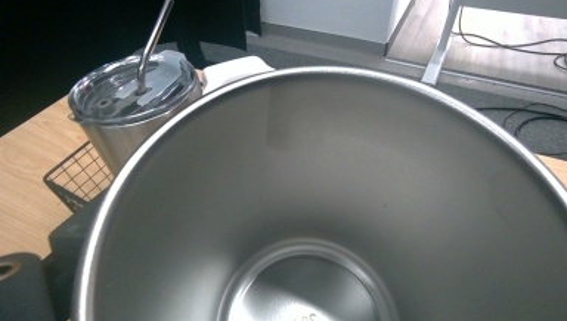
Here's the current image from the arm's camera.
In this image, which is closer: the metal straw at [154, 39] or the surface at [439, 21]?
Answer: The closer one is the metal straw at [154, 39].
